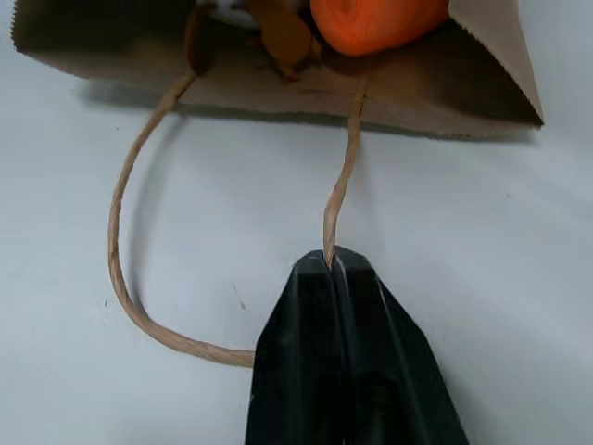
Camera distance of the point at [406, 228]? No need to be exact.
approximately 0.11 m

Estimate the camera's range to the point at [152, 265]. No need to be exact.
approximately 0.11 m

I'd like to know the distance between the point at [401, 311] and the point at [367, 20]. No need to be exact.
approximately 0.09 m

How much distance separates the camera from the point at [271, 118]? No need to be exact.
approximately 0.13 m

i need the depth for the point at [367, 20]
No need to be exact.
approximately 0.12 m

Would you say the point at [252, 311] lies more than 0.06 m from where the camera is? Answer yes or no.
yes

